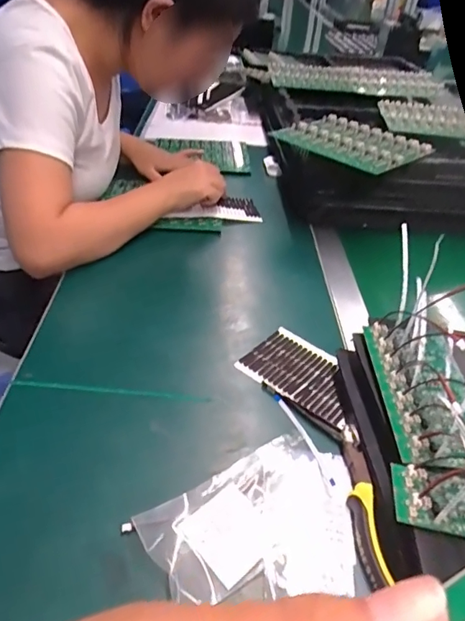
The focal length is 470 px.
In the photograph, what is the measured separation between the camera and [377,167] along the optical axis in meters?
0.629

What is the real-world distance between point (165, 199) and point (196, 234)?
68mm

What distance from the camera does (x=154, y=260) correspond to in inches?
25.80

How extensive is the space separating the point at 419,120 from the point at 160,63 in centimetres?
45.9

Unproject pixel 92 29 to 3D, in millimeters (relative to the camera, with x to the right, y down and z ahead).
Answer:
(-193, -388, 645)

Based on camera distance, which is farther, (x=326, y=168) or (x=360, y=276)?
(x=360, y=276)

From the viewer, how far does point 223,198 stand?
73.5cm

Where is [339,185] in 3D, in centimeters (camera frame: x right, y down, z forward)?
(15.9, -18.5, 69.3)

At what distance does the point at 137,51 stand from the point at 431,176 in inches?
18.30

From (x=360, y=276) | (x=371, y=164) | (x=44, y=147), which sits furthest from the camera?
(x=360, y=276)

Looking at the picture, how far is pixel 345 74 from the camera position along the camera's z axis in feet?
3.457

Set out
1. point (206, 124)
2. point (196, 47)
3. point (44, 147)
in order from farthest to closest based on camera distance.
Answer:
point (206, 124), point (196, 47), point (44, 147)

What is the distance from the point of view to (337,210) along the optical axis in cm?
73.0

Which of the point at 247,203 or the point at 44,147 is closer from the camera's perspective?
the point at 44,147

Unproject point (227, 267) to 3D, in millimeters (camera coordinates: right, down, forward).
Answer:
(-7, -59, 647)

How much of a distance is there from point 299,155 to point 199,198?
6.31 inches

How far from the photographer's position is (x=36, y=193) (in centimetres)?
58.9

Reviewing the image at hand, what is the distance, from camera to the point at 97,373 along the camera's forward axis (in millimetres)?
513

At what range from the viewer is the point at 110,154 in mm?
756

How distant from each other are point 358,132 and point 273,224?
19.9cm

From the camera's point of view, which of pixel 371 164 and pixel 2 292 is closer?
pixel 371 164

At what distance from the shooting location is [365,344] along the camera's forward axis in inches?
17.79

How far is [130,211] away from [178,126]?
1.631 ft
